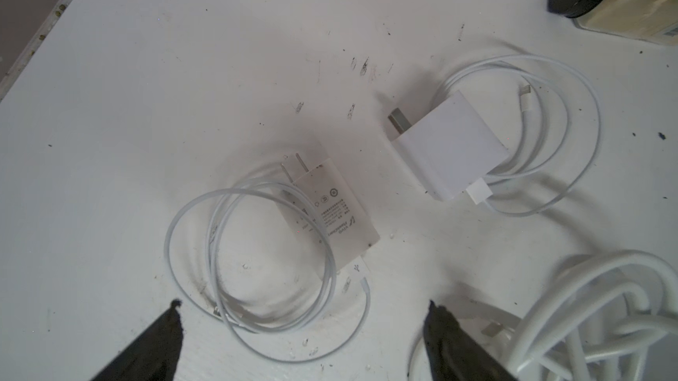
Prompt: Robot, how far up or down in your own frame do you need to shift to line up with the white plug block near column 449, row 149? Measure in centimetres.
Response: 2.2 up

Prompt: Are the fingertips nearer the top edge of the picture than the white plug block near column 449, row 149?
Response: no

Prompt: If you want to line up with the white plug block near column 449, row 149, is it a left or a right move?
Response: right

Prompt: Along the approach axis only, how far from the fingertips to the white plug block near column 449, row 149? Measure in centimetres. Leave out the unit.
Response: 9.4

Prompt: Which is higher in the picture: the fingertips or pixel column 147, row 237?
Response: pixel column 147, row 237

